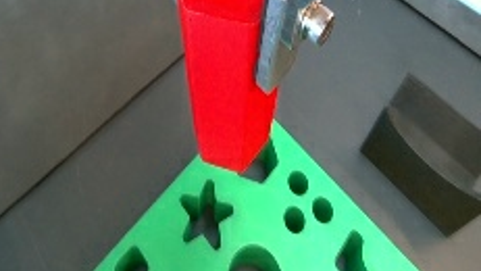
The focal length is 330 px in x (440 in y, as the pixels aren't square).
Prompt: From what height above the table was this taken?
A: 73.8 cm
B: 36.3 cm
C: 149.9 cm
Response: B

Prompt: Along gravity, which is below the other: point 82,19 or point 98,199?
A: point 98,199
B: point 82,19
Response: A

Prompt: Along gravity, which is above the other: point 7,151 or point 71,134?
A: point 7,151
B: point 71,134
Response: A

